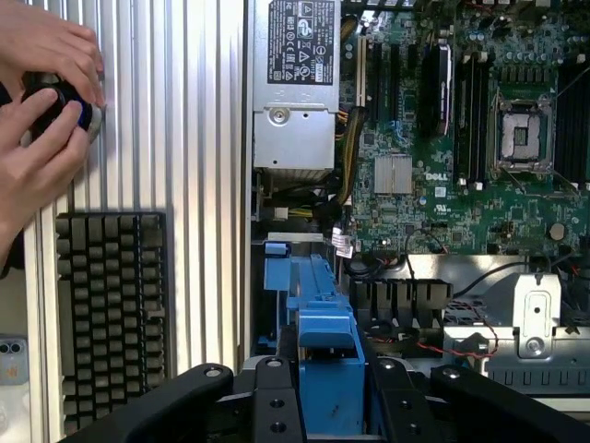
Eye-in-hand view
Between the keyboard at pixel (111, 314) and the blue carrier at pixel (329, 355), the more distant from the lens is the keyboard.
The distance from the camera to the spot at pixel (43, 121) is 0.415 m.
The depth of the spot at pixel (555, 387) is 0.366 m.
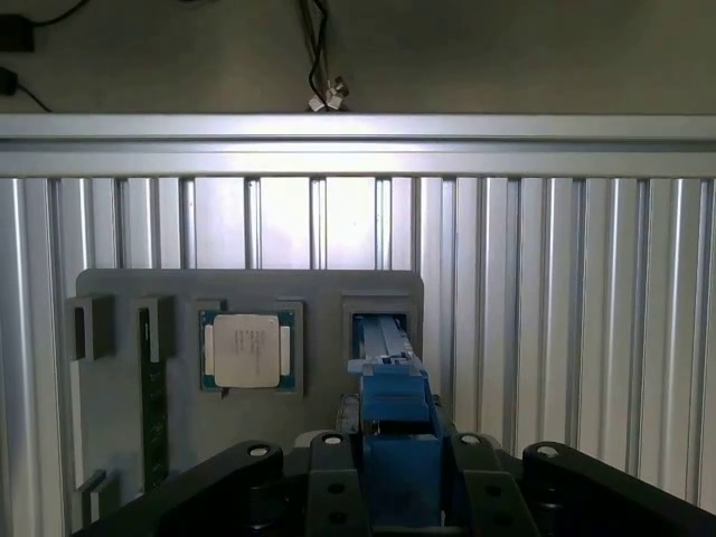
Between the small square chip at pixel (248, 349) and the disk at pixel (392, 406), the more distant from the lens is the small square chip.
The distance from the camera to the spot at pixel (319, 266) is 0.267 m.
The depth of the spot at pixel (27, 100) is 1.048 m.
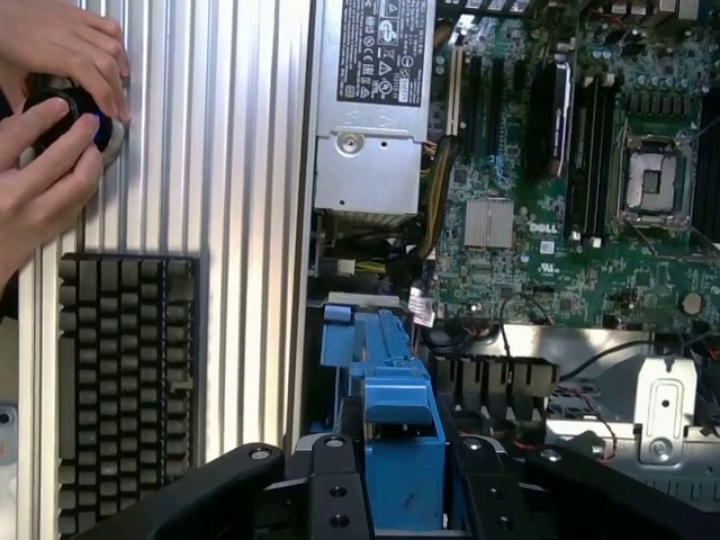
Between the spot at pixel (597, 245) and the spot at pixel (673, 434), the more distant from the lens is the spot at pixel (597, 245).
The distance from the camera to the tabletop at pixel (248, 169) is 0.433 m.
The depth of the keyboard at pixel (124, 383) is 0.406 m.
